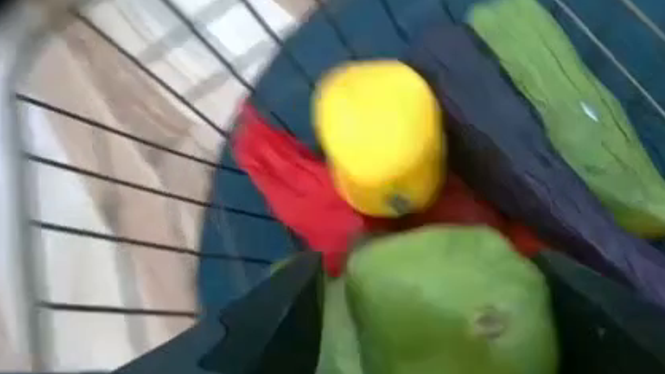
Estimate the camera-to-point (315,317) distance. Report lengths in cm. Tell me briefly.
Point (315,317) sits about 9.5 cm away.
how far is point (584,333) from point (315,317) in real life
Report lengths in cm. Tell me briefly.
It's about 4.6 cm.
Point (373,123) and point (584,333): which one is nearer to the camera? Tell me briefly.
Point (584,333) is closer.
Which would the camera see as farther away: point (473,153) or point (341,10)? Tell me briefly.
Probably point (341,10).
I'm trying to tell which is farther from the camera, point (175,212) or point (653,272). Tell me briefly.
Probably point (175,212).
